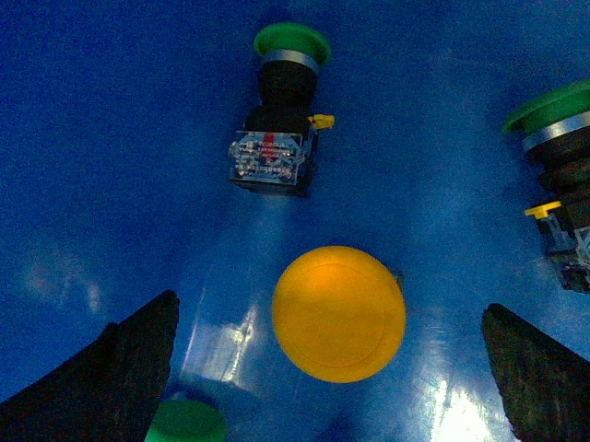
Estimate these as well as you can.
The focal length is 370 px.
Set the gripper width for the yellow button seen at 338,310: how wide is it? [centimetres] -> 4.1 cm.
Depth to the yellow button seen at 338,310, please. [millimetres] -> 112 mm.
